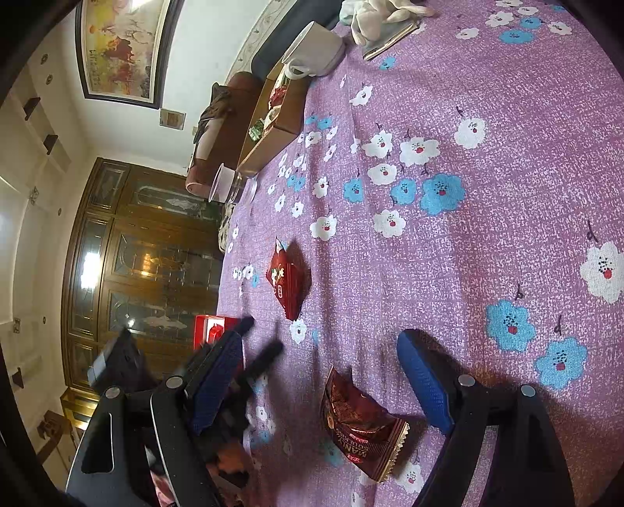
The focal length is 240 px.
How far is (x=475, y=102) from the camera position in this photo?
3.48 inches

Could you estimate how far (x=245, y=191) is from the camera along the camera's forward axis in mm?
400

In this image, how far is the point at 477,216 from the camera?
9.1cm

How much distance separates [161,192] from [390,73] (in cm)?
347.0

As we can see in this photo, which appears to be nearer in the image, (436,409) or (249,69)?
(436,409)

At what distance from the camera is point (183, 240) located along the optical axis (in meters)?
2.851

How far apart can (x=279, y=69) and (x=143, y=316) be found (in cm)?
317.4

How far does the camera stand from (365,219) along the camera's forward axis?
153 millimetres

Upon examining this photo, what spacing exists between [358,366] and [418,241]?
0.081 meters

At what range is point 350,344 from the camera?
0.147 meters

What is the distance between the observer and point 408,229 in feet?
0.406

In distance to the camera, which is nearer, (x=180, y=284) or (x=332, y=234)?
(x=332, y=234)

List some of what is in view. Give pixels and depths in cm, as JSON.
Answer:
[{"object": "table", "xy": [364, 260], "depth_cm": 14.9}, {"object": "dark brown snack packet", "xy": [361, 423], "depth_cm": 10.7}]

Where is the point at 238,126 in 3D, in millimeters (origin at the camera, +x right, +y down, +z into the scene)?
(-492, -871, 1228)

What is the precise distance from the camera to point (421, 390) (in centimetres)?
8.1

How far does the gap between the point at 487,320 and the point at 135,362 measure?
0.801 feet

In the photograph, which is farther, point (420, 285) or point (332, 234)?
point (332, 234)

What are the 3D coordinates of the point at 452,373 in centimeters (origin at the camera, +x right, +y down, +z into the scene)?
(5.1, 4.0, 7.5)
